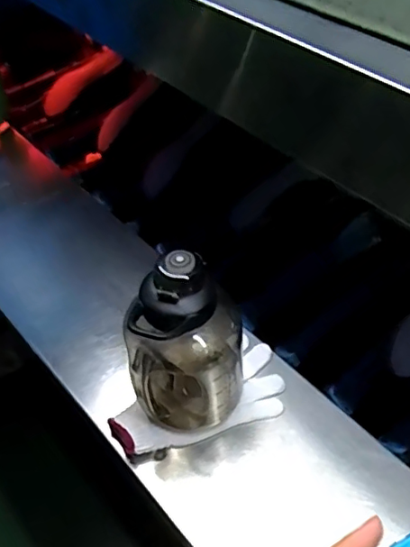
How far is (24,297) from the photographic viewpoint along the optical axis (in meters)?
0.842

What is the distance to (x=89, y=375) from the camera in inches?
27.82

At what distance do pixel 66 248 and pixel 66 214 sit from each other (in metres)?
0.089

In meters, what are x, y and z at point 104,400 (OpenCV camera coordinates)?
(-0.134, 0.172, 0.722)

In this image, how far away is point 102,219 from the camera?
1.004m

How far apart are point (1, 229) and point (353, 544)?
30.76 inches

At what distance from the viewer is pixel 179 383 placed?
632 mm

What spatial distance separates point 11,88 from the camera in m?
1.253

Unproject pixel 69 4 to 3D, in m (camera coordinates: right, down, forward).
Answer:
(-0.163, -0.324, 0.697)

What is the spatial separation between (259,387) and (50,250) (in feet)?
1.463

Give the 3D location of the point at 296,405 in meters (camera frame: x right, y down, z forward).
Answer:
(0.114, 0.165, 0.664)

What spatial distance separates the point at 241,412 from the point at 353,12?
0.437 metres

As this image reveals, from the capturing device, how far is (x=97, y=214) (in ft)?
3.309

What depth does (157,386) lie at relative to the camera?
2.152 ft

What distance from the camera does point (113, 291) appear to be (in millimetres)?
826

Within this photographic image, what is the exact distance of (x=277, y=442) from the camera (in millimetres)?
635
